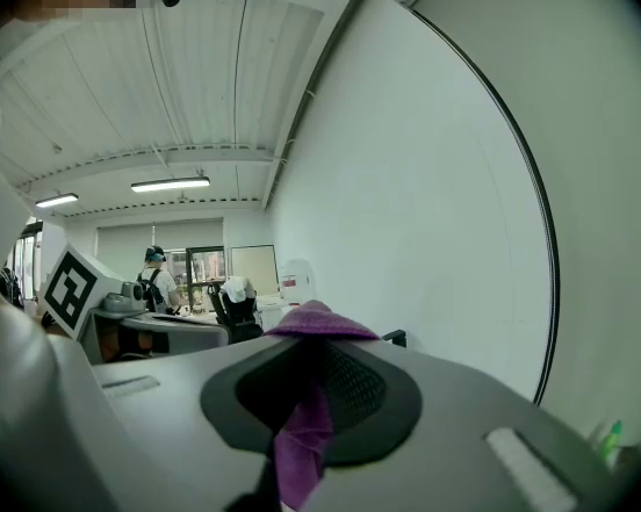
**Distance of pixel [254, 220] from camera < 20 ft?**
Yes

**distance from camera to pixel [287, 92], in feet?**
The depth of pixel [287, 92] is 4.1 ft.

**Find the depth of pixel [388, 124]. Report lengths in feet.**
The scene depth at pixel [388, 124] is 2.0 ft.

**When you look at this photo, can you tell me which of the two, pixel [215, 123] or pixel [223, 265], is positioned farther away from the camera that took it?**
Of pixel [215, 123] and pixel [223, 265], the camera is farther from pixel [223, 265].

